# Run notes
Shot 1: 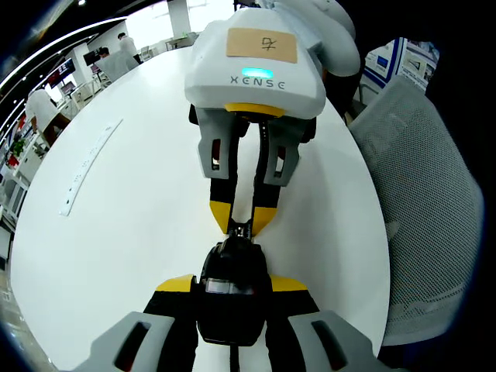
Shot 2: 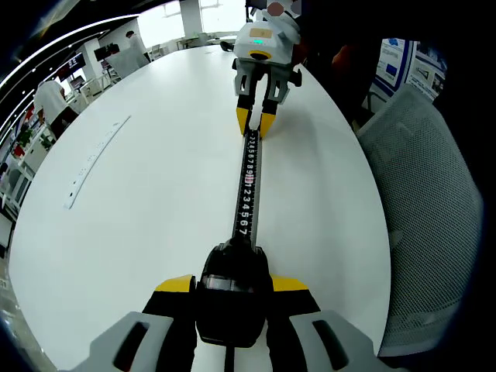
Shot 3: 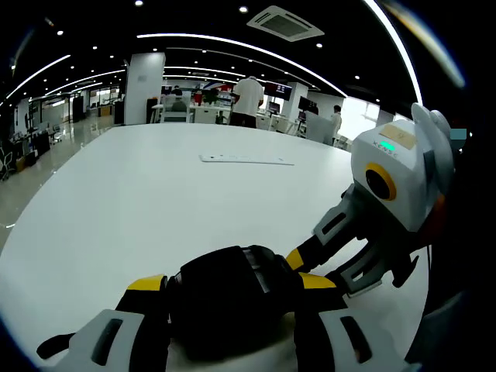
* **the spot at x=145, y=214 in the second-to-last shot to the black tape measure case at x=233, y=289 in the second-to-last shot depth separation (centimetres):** 12.4
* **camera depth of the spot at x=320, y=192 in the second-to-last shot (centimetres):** 20.2
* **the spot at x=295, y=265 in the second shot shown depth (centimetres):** 15.9
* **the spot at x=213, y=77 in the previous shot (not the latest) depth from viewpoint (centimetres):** 44.5
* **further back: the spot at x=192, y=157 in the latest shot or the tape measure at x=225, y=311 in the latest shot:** spot at x=192, y=157 in the latest shot
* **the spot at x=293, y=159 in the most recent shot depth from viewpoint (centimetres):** 49.2
